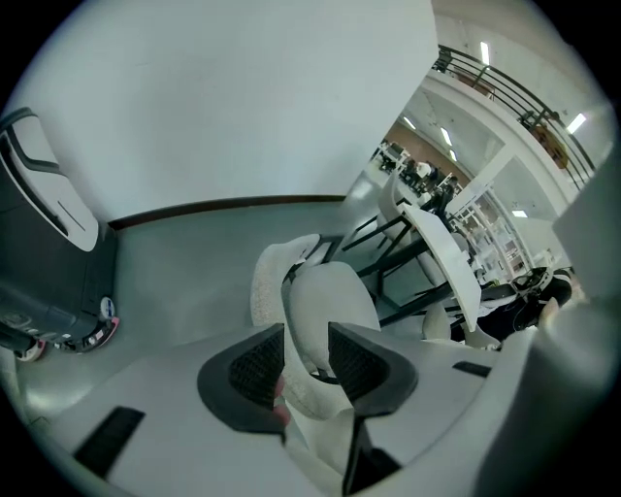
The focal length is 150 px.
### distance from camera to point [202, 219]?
98 cm

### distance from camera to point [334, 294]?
56 cm

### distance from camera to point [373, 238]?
173 cm

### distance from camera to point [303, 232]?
132 cm

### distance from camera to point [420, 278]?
173 cm

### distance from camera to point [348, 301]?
56 cm

